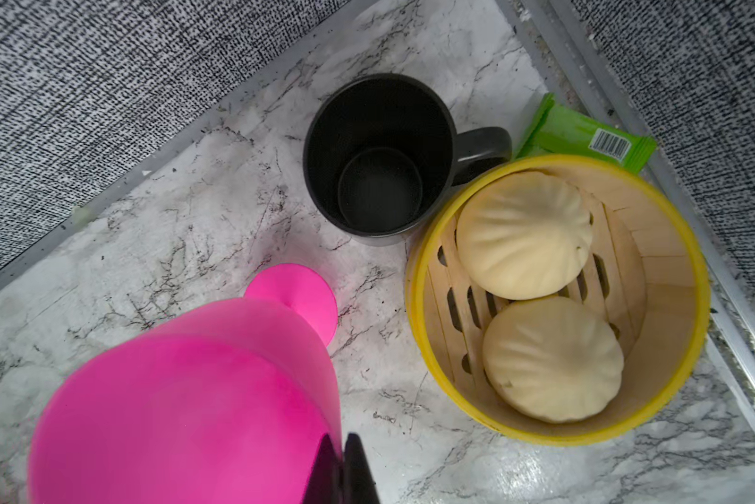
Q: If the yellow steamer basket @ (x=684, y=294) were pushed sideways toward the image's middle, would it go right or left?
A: left
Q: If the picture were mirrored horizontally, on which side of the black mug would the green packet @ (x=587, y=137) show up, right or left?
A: left
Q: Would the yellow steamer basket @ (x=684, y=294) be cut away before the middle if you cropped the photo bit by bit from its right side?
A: yes
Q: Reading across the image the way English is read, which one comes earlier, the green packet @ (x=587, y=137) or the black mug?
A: the black mug
